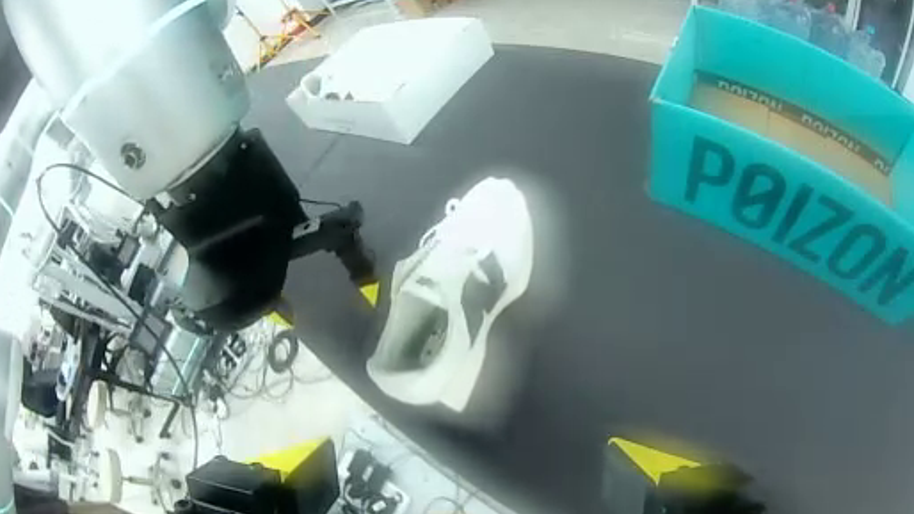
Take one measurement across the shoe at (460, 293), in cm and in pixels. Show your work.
Actual size ≈ 12.4 cm
Endpoints: (397, 261), (500, 314)
Size in pixels = √((500 - 397)² + (314 - 261)²) = 116 px
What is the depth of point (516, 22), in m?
2.079
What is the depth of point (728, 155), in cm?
28.4
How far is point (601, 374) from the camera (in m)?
0.372
